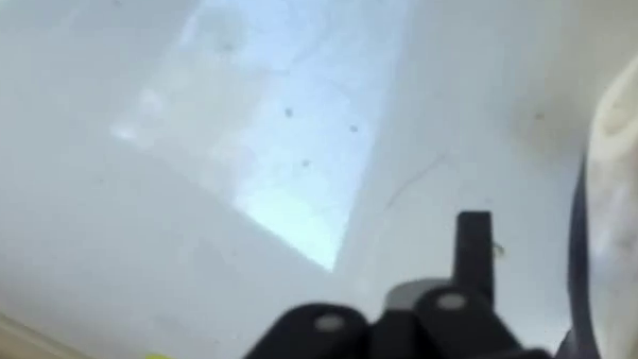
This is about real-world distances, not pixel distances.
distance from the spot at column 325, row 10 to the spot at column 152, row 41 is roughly 4.4 cm
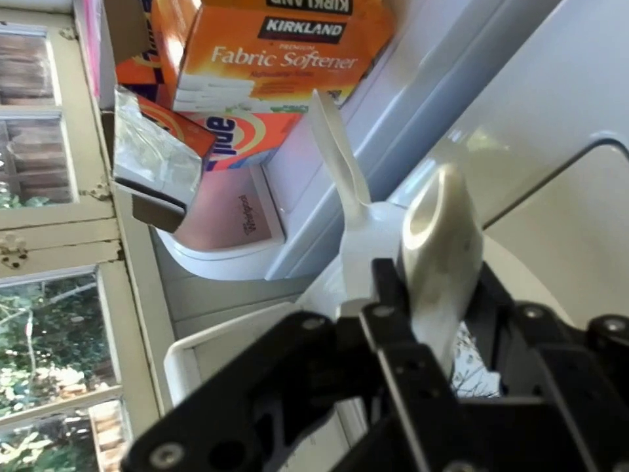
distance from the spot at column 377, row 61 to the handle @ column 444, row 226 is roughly 37.6 cm
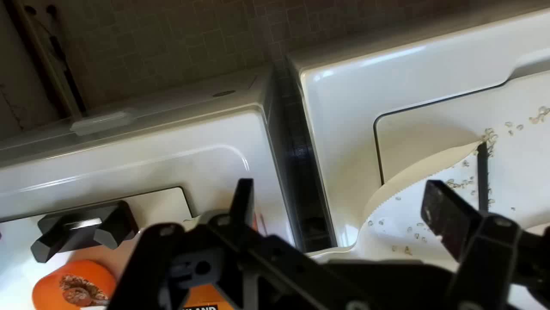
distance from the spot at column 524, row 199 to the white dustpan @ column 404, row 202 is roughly 17.1 cm
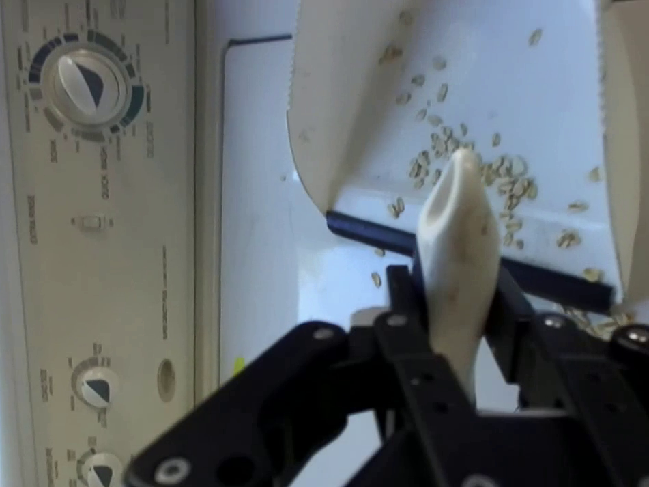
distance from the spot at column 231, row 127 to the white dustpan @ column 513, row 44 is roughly 28.4 cm
